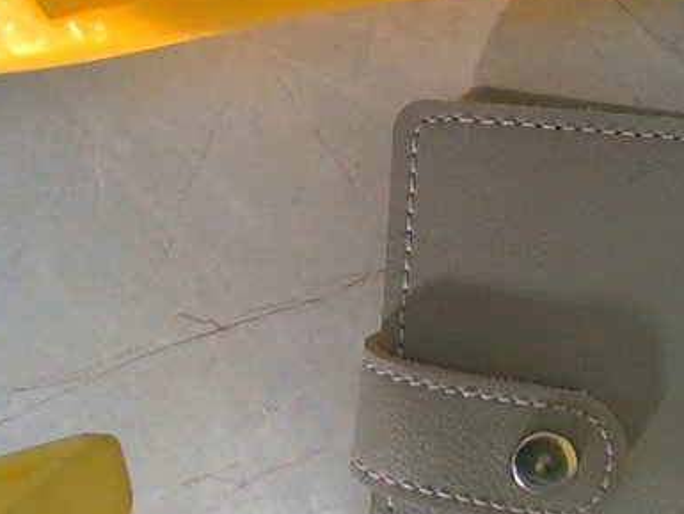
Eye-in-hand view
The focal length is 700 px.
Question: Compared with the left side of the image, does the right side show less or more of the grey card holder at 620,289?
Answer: more

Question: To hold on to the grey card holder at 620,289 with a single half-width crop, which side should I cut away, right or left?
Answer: left

